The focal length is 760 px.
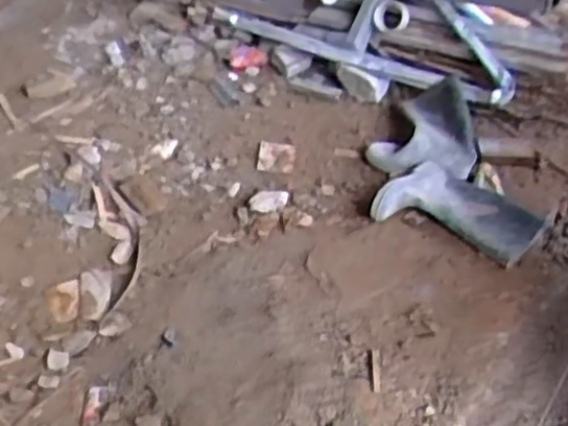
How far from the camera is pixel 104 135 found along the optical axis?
7.014 feet

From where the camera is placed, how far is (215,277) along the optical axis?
1797mm

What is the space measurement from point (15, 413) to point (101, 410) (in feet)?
0.595

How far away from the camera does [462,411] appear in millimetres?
1590

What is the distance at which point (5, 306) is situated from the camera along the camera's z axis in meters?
1.742

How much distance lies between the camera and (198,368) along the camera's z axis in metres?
1.629

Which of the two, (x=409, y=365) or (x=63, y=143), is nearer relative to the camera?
(x=409, y=365)

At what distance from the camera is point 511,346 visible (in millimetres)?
1684

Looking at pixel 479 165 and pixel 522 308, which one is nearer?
pixel 522 308

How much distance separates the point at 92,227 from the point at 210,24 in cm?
87.8

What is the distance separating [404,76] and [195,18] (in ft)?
2.398

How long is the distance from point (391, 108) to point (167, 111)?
2.149 feet

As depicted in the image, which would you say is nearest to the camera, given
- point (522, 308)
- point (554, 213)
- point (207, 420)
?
point (207, 420)

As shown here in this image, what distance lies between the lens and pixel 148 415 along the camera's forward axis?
1.552 m

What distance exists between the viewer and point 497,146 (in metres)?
2.079

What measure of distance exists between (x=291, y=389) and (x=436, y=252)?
50.7 centimetres

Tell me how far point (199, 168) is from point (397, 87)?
2.096ft

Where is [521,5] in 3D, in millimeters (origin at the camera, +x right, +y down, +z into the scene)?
(676, -590, 2177)

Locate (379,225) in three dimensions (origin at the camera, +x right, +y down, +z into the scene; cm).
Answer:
(23.7, 3.0, 189.4)

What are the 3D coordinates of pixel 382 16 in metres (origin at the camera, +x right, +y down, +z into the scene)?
(0.285, -0.569, 2.201)

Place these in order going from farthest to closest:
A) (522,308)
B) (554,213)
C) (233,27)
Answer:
1. (233,27)
2. (554,213)
3. (522,308)

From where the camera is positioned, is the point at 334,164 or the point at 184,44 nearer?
the point at 334,164

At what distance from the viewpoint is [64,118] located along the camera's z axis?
7.319 ft
